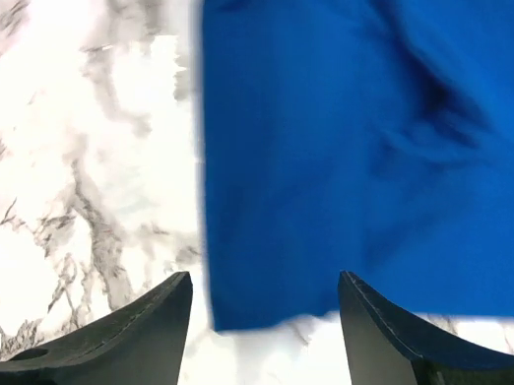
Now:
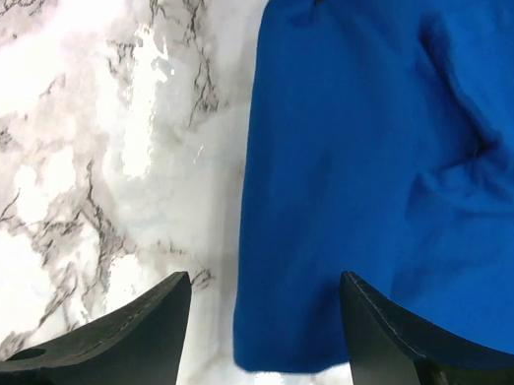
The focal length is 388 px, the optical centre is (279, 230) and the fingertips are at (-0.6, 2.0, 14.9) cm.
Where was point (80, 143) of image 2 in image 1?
[64, 144]
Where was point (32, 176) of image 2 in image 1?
[27, 180]
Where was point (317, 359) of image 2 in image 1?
[294, 315]
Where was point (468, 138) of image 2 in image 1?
[427, 89]
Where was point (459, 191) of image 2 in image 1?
[423, 143]
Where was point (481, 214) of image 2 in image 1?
[448, 164]
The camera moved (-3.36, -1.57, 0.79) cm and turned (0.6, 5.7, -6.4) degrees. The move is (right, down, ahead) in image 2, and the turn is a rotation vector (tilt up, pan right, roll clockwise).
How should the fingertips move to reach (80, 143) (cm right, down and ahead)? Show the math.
Match in image 1: (64, 144)
Lens distortion: small
Without the rotation = (64, 144) rotated by (-0.6, -5.7, 6.4) degrees = (23, 116)
Disparity in x = 23 - 80 = -57 px
Pixels from centre = 23 - 279 = -256 px
Depth = (focal length * move right - pixels from centre * move ahead) / disparity = (388 * (-3.36) - (-256) * 0.79) / (-57) = (-1303.68 - (-202.24)) / (-57) = -1101.44 / (-57) = 19.3 cm
Right of the camera = (x - centre x) * depth / focal length = (80 - 279) * 19.3 / 388 = -9.9 cm
Down from the camera = (y - centre y) * depth / focal length = (143 - 230) * 19.3 / 388 = -4.3 cm
From the fingertips = (right, down, depth) - fingertips = (-9.9, -4.3, 19.3) - (-0.6, 2.0, 14.9) = (-9.3, -6.3, 4.4) cm
Between the fingers? no
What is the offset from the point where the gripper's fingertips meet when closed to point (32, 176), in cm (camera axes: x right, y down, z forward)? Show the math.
Match in image 1: (27, 180)
Lens distortion: small
Without the rotation = (27, 180) rotated by (-0.6, -5.7, 6.4) degrees = (-24, 149)
Disparity in x = -24 - 32 = -56 px
Pixels from centre = -24 - 279 = -303 px
Depth = (focal length * move right - pixels from centre * move ahead) / disparity = (388 * (-3.36) - (-303) * 0.79) / (-56) = (-1303.68 - (-239.37)) / (-56) = -1064.31 / (-56) = 19.0 cm
Right of the camera ~ -12.3 cm
Down from the camera ~ -2.7 cm
From the fingertips = (right, down, depth) - fingertips = (-12.3, -2.7, 19.0) - (-0.6, 2.0, 14.9) = (-11.7, -4.7, 4.1) cm
Between the fingers? no
